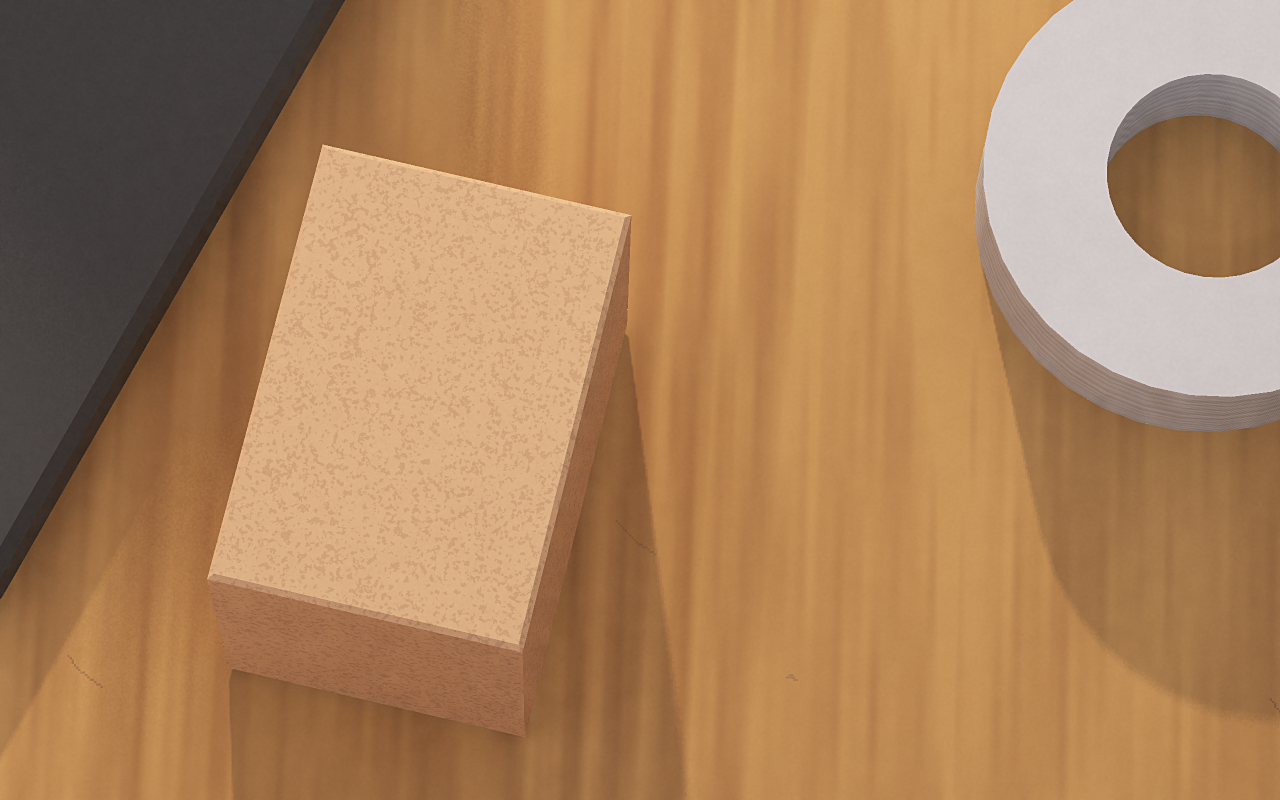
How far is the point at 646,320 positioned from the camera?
86.6cm

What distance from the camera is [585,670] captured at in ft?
2.792

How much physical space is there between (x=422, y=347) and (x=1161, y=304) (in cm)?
11.6

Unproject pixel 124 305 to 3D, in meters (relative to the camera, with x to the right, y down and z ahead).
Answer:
(-0.077, -0.014, 0.853)

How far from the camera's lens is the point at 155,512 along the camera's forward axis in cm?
85.7

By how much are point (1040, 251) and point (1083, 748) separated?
0.074 meters

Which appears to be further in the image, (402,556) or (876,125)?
(876,125)

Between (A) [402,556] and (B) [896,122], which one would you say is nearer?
(A) [402,556]

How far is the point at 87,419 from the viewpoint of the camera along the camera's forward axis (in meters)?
0.850

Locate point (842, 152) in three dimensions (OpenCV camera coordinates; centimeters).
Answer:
(3.1, -3.8, 87.4)

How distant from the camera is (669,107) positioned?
0.876m

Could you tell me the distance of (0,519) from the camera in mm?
844

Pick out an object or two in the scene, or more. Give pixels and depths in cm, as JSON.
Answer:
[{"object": "box", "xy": [422, 440], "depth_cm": 80.4}]

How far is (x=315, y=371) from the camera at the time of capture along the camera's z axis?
2.645 feet

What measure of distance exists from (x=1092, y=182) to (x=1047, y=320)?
0.074ft

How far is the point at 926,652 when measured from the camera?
852 millimetres

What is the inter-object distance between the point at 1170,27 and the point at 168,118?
15.1 centimetres

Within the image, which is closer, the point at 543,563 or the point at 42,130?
the point at 543,563
